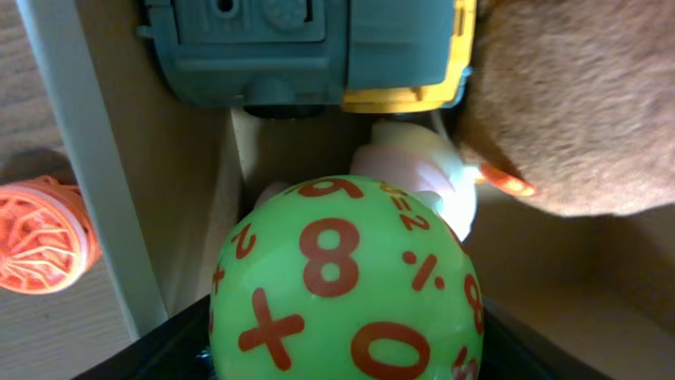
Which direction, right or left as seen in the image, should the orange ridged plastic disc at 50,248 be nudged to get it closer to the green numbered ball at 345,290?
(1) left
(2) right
2
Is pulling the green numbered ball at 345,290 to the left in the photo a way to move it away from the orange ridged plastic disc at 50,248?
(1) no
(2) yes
1
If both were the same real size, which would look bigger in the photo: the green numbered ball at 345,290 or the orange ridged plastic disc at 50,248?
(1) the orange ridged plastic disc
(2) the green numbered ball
2
